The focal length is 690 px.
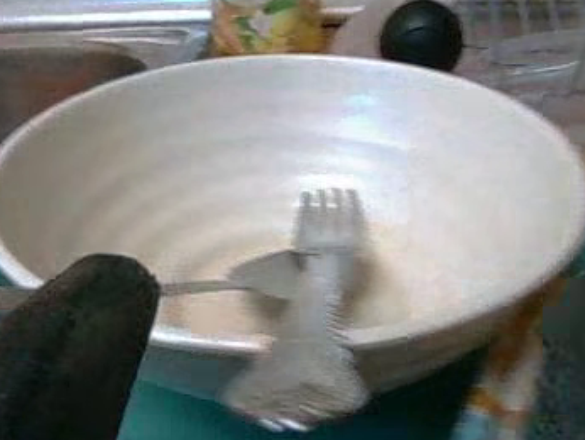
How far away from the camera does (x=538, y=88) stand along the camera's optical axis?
35.8 centimetres

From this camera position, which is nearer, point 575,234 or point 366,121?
point 575,234

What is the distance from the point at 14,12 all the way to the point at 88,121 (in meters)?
0.426

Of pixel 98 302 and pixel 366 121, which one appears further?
pixel 366 121

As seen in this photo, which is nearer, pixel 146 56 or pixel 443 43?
pixel 443 43

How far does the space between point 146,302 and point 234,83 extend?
172 mm

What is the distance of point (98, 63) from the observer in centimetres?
52.4

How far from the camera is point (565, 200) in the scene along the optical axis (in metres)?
0.172

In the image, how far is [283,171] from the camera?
0.854 feet

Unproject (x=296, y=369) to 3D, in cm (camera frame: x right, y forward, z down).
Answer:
(0.1, 12.6, 2.8)

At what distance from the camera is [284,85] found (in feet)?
0.852

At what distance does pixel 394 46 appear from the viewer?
369mm

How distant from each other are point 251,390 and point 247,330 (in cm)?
8.9

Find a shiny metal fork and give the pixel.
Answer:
(310, 329)

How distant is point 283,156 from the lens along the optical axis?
26.1cm

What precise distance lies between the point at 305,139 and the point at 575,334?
7.14 inches

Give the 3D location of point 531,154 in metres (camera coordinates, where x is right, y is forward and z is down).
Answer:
(0.071, 0.201, -0.019)

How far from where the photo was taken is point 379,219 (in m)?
0.246
